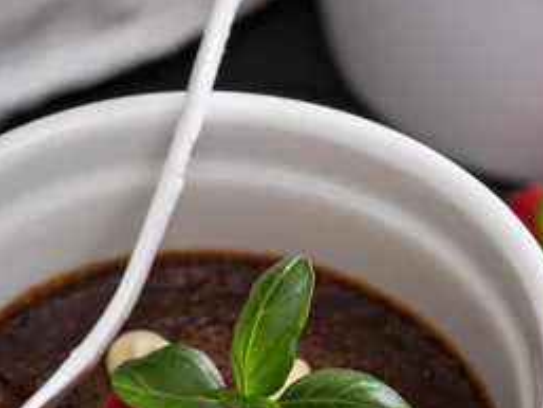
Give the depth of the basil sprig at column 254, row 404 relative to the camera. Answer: Roughly 368mm.
